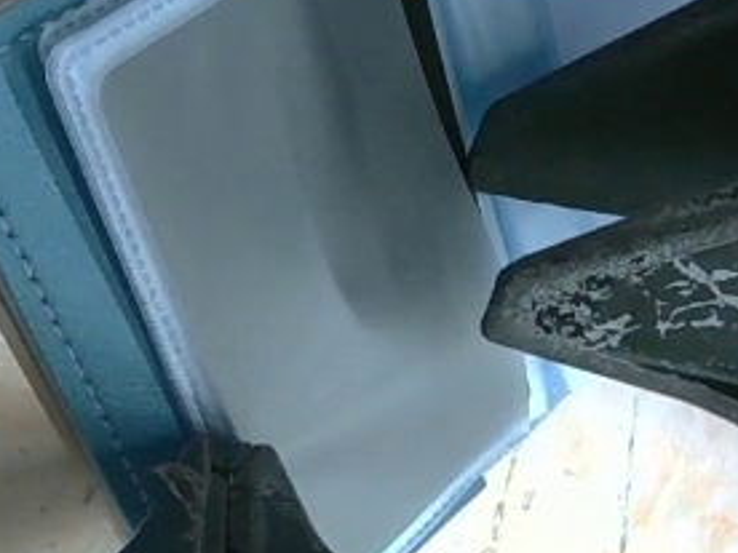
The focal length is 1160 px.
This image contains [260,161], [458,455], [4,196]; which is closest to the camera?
[4,196]

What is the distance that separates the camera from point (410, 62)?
0.165m

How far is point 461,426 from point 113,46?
3.32 inches

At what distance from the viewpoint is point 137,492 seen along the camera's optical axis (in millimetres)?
143

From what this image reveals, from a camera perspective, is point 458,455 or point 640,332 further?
point 458,455

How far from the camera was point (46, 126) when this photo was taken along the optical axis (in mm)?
127

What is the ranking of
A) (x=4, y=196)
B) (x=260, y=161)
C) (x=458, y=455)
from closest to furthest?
(x=4, y=196) < (x=260, y=161) < (x=458, y=455)

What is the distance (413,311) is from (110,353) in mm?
51

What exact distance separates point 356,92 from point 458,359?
46 mm

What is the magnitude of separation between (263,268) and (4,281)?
0.117 ft

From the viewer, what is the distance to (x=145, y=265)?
0.450 feet

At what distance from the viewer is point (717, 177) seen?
0.555ft

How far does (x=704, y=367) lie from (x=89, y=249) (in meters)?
0.076

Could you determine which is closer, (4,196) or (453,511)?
(4,196)

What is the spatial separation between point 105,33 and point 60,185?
0.018 metres

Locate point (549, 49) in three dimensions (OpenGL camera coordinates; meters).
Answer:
(0.027, 0.035, -0.185)

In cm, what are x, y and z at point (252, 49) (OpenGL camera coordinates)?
(-1.5, 2.8, -14.5)

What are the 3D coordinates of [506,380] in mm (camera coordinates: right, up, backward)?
(21, -17, -190)

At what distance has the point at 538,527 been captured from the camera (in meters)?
0.212

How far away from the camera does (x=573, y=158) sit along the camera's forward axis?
169mm

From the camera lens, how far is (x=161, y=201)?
138 mm

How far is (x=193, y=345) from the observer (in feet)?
0.472
